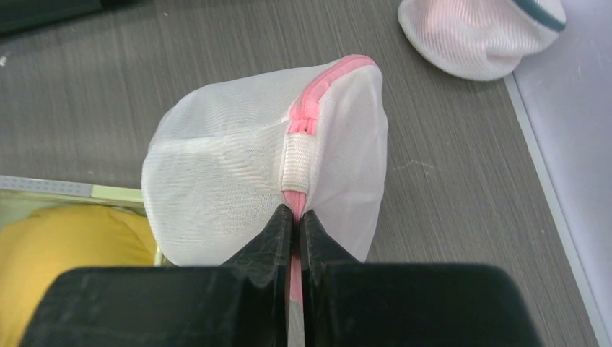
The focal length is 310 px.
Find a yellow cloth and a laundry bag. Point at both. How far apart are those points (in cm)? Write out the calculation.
Yellow cloth: pixel (75, 236), depth ≈ 29.1 cm
Laundry bag: pixel (270, 139), depth ≈ 15.0 cm
Gap in the image plane ≈ 21.2 cm
Depth gap = 29.1 - 15.0 = 14.1 cm
Distance = √(gap in the image plane² + depth gap²) = √(21.2² + 14.1²) = 25.5 cm
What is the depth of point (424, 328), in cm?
3.1
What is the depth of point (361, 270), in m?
0.035
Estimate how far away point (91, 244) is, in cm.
29.2
